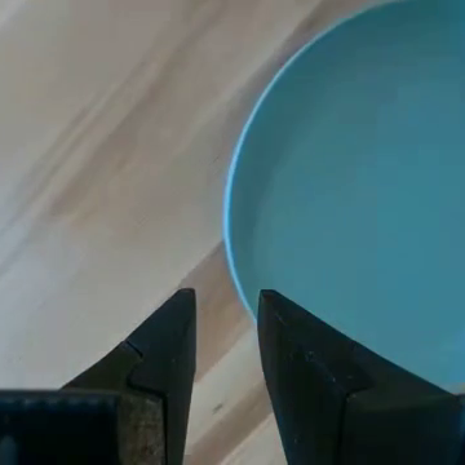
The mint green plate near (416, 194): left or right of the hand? right
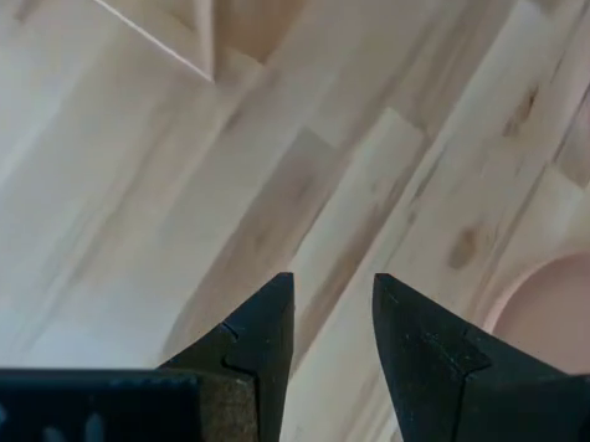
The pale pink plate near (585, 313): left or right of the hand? right
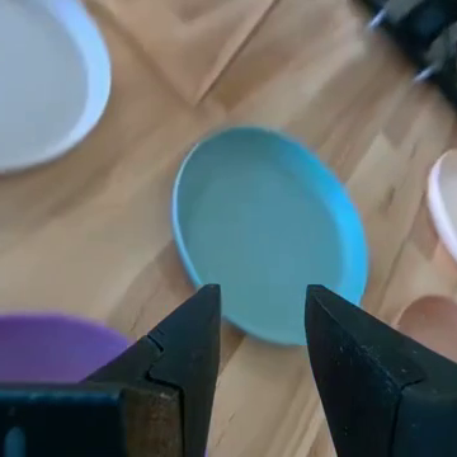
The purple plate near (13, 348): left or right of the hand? left
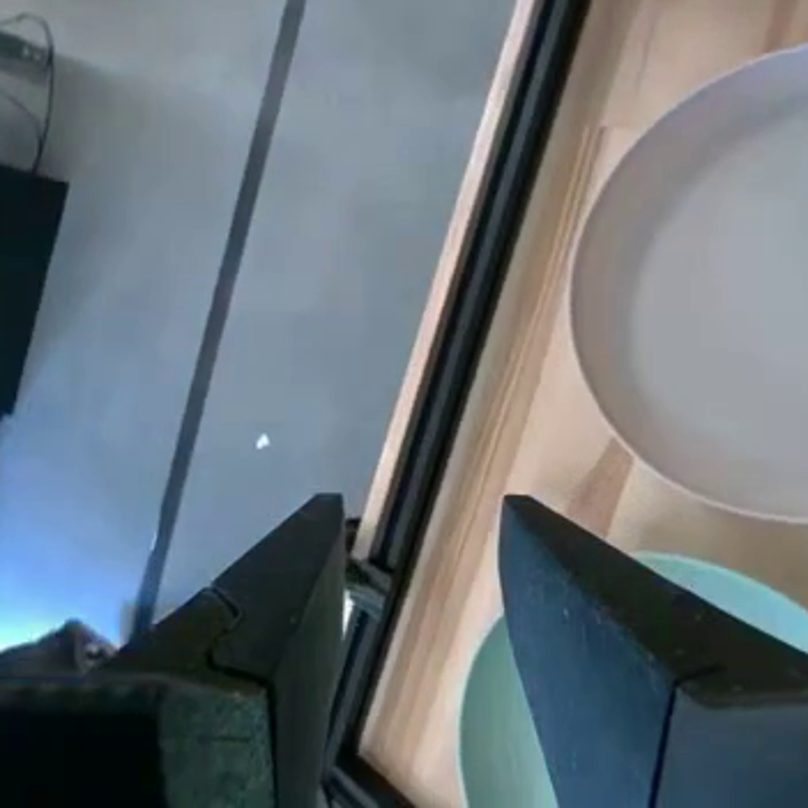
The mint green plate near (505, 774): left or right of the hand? right
